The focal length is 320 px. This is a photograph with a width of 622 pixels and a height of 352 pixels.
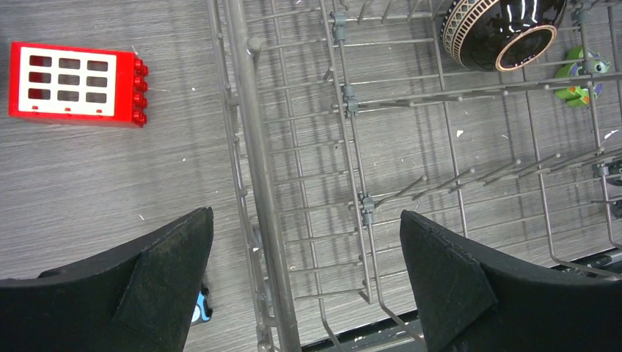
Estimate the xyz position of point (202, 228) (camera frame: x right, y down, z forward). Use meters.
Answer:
(-0.045, 0.021, 0.132)

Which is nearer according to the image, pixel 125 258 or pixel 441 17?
pixel 125 258

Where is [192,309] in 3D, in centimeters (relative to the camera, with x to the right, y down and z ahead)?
(-4.6, 5.2, 12.3)

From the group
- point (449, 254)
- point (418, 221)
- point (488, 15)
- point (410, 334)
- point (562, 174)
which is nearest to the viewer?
point (449, 254)

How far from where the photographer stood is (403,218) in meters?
0.143

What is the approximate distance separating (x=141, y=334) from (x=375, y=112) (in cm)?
32.2

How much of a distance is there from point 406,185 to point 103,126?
0.323 metres

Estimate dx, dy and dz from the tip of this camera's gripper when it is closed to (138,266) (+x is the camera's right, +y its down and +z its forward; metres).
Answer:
(-0.044, 0.006, -0.065)

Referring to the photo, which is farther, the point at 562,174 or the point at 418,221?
the point at 562,174

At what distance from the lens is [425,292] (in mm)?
116

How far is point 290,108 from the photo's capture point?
1.112 ft

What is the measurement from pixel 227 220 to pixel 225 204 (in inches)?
0.66

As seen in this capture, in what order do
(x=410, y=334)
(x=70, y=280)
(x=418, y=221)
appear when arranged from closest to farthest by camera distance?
(x=70, y=280), (x=418, y=221), (x=410, y=334)

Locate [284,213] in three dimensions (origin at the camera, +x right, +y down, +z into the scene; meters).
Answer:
(-0.027, 0.037, 0.333)

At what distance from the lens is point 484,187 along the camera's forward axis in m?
0.386

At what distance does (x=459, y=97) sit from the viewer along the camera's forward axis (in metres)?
0.382

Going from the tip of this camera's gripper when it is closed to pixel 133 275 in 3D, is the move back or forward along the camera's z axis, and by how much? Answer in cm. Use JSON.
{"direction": "back", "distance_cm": 6.8}

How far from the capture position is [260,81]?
1.104ft

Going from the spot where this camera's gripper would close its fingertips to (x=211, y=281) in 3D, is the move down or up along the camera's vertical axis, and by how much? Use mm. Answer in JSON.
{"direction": "down", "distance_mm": 88}

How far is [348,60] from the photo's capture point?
1.169 ft

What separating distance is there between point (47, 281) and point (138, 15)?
33.5 centimetres

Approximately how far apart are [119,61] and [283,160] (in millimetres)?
176

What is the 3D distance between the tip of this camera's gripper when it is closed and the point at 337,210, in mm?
203

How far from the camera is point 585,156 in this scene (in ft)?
1.368

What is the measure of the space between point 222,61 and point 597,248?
0.525 metres

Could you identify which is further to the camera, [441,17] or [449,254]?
[441,17]

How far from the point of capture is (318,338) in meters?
0.340
